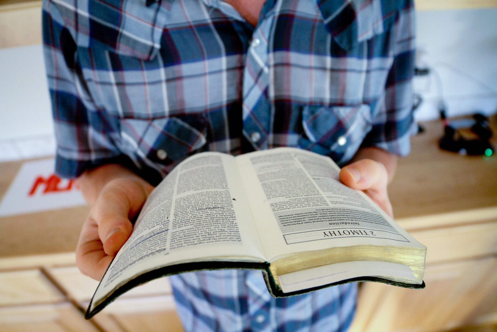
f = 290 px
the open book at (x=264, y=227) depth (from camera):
0.261 m
